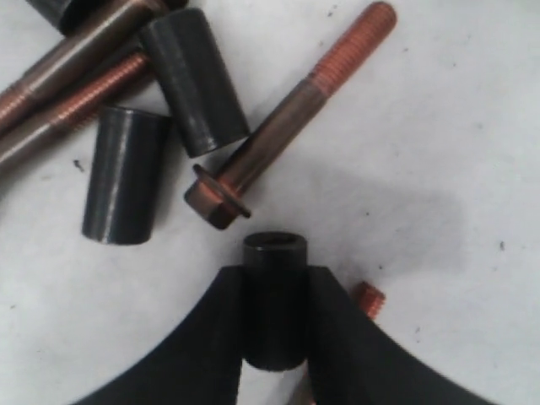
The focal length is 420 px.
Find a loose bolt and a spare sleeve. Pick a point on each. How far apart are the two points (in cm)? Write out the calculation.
Loose bolt: pixel (287, 126), depth ≈ 11.2 cm
Spare sleeve: pixel (127, 177), depth ≈ 10.3 cm
Difference in the image plane ≈ 4.2 cm
Depth difference = 11.2 − 10.3 = 0.9 cm
Distance = √(difference in the image plane² + depth difference²) = √(4.2² + 0.9²) = 4.3 cm
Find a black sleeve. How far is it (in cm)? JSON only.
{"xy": [274, 248], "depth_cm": 10.4}
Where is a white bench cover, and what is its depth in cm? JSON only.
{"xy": [472, 101], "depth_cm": 12.3}
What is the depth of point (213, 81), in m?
0.103
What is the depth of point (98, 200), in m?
0.103
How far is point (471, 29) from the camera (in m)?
0.120
